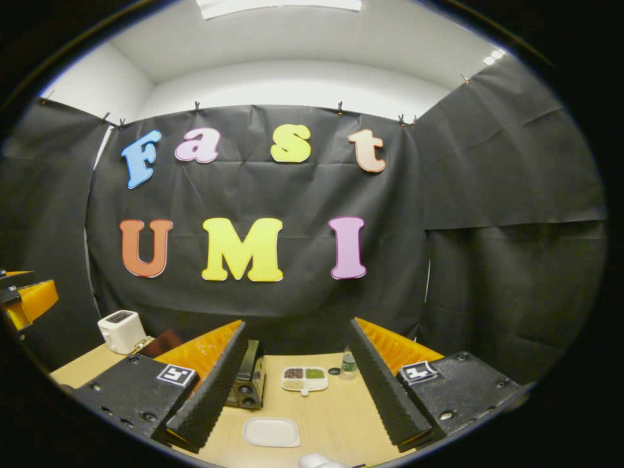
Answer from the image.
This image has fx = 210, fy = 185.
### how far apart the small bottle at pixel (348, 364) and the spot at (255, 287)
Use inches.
About 20.2 in

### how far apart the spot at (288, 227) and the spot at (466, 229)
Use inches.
About 31.5 in

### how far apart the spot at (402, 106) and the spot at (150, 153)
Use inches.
About 63.3 in

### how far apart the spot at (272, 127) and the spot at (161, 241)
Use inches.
About 32.6 in

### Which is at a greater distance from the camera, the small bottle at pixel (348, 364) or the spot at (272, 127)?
The spot at (272, 127)

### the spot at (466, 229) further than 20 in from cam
Yes

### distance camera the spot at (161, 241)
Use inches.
About 28.2 in

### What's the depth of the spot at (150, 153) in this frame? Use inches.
About 27.1 in

